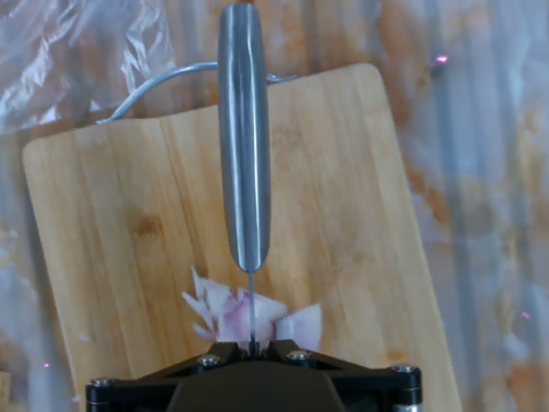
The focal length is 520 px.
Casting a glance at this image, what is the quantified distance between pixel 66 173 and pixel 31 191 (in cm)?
2.6

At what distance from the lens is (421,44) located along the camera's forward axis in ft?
1.129

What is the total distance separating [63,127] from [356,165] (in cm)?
19.3

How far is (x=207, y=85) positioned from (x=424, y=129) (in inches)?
5.77

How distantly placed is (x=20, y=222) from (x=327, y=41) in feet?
0.783

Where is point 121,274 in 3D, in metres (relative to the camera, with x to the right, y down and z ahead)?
(-0.098, 0.044, 0.327)

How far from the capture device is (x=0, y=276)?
345 millimetres

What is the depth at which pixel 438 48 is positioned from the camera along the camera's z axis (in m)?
0.344

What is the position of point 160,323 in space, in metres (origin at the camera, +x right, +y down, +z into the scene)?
(-0.073, 0.075, 0.327)

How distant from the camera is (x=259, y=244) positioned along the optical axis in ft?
0.555

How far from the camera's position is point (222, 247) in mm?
327

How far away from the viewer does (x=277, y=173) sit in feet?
1.073

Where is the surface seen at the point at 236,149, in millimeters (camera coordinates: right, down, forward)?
(-12, -18, 161)

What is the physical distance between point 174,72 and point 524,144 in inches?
9.22

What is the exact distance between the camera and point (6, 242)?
34.5 centimetres

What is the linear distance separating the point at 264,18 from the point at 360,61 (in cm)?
6.9

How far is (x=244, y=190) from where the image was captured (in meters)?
0.164

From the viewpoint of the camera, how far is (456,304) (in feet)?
1.127
